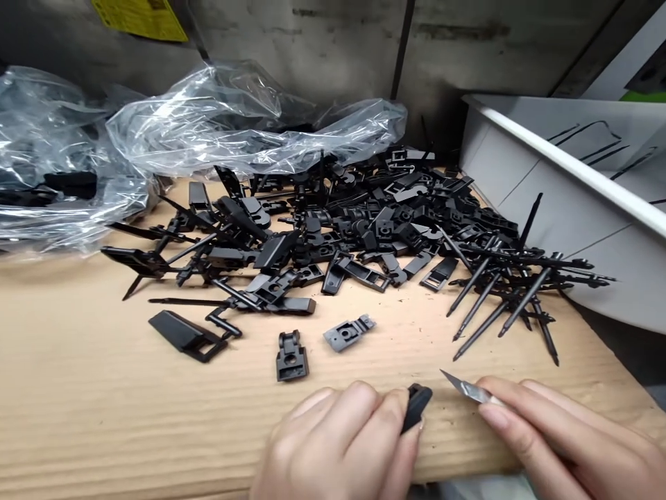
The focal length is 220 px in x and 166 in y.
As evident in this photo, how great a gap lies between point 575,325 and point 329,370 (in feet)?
0.704

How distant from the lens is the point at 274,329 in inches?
7.46

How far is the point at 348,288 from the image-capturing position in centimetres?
21.0

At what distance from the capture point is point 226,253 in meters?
0.191

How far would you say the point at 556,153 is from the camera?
0.559ft

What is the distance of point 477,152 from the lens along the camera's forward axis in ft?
1.004

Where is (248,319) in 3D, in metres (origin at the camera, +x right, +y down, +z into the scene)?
(-0.071, 0.078, 0.197)

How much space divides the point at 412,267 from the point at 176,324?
0.198m

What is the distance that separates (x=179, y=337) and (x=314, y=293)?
0.343 feet

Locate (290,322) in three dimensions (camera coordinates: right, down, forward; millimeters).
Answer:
(-35, 81, 193)

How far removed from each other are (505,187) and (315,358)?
327 mm

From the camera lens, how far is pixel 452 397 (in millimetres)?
146

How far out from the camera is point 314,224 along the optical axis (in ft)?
0.648

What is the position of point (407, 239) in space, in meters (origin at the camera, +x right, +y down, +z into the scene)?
(0.074, -0.014, 0.209)

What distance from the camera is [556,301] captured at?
18.7cm

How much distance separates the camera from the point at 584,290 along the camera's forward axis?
16.4 centimetres

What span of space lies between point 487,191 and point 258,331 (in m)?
0.357
